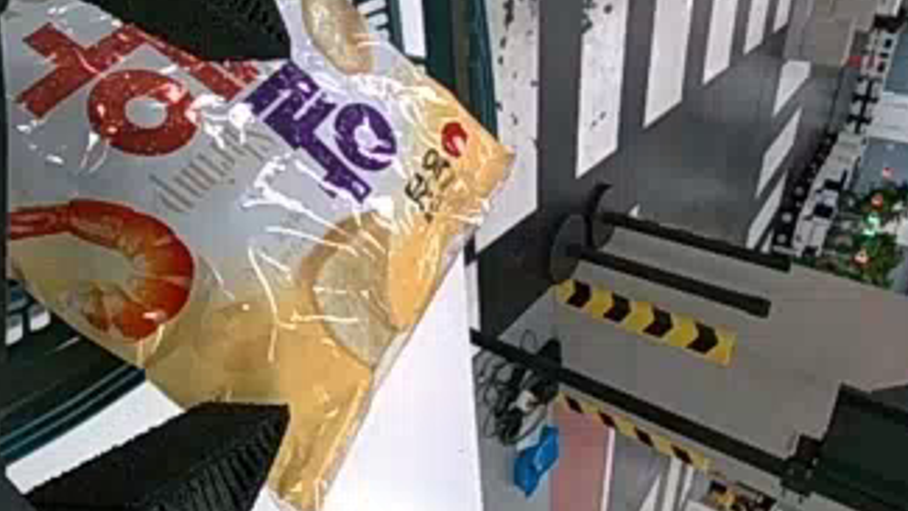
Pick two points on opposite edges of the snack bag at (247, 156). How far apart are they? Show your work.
Real size ≈ 14.7 cm
Opposite edges: (91, 336), (364, 22)
Size in pixels = sqrt((364 - 91)^2 + (336 - 22)^2) = 416 px
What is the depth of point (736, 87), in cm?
460.8
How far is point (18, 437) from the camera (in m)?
0.186
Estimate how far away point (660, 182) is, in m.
3.657
